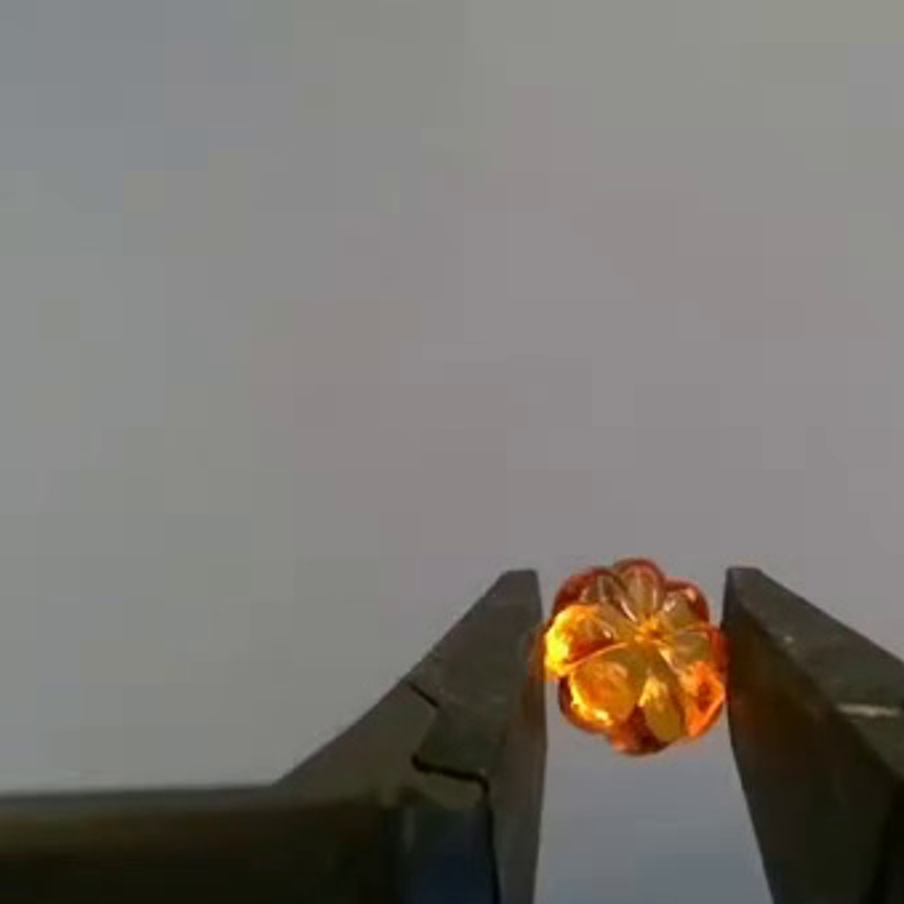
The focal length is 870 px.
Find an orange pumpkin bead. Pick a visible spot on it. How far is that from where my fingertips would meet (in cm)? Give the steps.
Where the fingertips would meet: at (624, 623), depth ≈ 10.9 cm
Orange pumpkin bead: at (633, 657), depth ≈ 9.4 cm
Forward = object depth - fingertip depth = 9.4 - 10.9 = -1.5 cm
Right of the fingertips ≈ 0.0 cm
Down from the fingertips ≈ 0.1 cm
Distance = √(forward² + right² + down²) = √((-1.5)² + 0.0² + 0.1²) = 1.5 cm
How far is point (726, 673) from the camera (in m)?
0.096
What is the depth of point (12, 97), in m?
0.222
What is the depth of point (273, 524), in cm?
20.6
